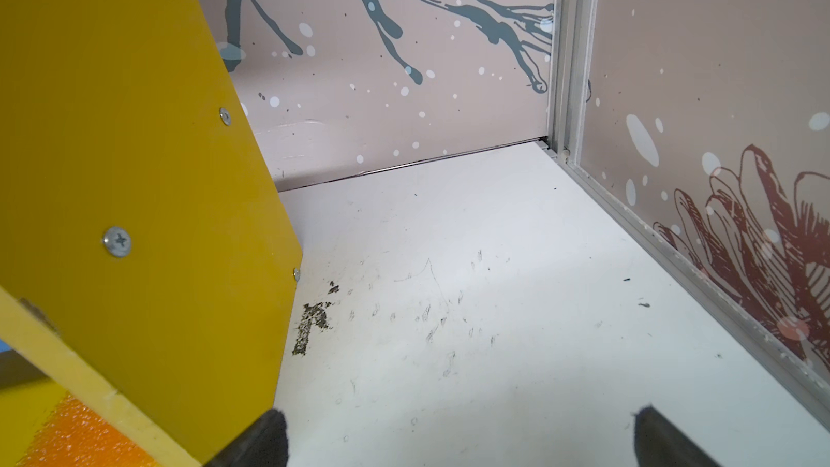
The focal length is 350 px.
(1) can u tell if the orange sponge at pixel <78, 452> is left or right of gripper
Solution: Left
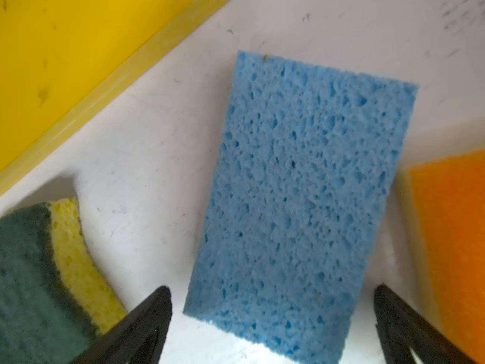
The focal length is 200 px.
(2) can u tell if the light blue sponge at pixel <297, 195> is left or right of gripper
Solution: Right
